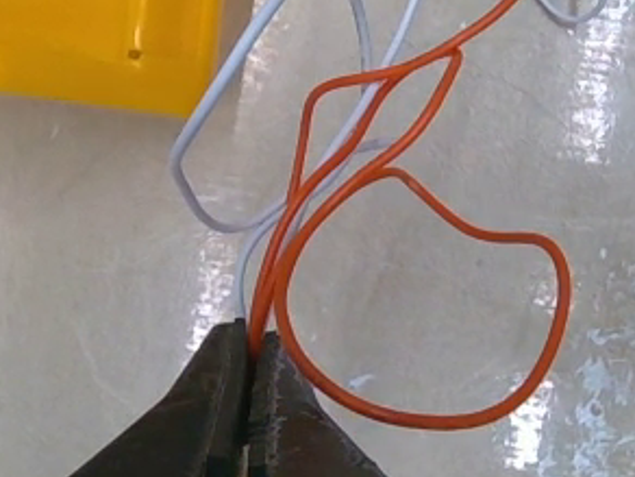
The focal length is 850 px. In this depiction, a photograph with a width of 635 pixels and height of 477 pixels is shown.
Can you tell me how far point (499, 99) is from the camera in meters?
0.255

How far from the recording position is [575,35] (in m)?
0.251

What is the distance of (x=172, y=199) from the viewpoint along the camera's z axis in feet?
0.871

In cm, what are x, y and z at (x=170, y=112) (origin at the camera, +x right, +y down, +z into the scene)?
(-4.0, -3.4, 22.7)

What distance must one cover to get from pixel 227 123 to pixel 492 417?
0.122m

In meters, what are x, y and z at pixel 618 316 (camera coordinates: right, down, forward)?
(0.091, 0.024, 0.260)

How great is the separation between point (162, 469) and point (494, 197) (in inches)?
7.45

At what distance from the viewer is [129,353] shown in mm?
272

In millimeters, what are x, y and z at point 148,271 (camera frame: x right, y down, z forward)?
(-53, 10, 269)

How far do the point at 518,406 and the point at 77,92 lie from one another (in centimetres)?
16.0

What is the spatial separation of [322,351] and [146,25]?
0.113m

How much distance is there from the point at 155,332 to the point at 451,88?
12.0 centimetres

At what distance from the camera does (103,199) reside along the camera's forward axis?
267 mm

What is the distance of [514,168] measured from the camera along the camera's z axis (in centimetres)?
25.7

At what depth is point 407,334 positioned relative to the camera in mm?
265

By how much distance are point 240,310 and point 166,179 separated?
47 mm

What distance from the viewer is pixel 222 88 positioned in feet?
0.820

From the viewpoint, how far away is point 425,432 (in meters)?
0.268
